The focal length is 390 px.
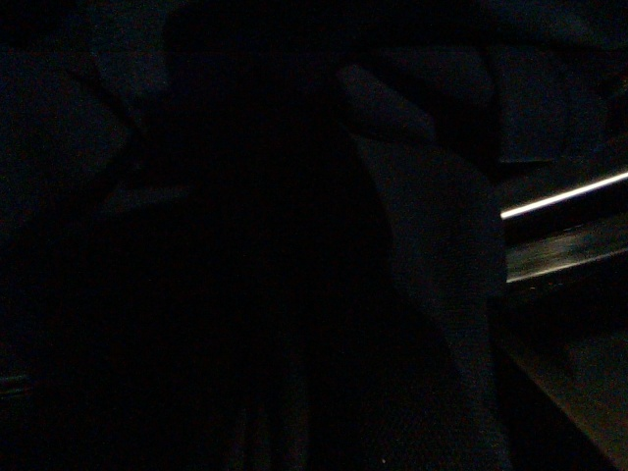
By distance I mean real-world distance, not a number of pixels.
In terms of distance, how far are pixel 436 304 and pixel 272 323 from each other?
35mm

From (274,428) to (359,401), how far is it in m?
0.02

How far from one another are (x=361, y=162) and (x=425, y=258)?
0.094 feet

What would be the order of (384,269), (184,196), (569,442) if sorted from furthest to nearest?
(184,196), (384,269), (569,442)

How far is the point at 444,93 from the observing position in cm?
10.8

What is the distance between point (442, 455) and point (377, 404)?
0.49 inches

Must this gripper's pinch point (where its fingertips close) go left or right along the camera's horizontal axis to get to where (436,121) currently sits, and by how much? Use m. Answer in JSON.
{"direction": "right", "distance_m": 0.025}

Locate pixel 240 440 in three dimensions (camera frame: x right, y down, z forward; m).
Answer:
(-0.013, 0.036, 0.071)

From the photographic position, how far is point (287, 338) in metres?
0.08

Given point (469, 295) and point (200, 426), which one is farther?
point (469, 295)

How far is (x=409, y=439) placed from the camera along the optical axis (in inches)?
2.48

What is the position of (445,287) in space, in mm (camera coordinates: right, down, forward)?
(29, 10, 85)

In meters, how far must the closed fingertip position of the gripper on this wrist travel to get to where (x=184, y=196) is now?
0.05

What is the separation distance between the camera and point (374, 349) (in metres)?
0.07

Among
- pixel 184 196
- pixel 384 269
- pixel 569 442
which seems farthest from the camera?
pixel 184 196

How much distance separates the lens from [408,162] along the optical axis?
101mm

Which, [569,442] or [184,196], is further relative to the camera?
[184,196]

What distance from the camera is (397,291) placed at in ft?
0.26

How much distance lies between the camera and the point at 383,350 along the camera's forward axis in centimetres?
7.3

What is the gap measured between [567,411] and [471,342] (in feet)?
0.07

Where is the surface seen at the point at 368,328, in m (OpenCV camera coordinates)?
(0.011, 0.017, 0.075)

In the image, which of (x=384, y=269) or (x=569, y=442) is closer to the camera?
(x=569, y=442)

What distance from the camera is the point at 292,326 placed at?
0.267 ft

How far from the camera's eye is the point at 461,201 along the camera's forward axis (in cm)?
9.7

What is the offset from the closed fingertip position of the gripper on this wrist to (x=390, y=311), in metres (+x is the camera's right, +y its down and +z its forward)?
(0.005, -0.005, -0.024)
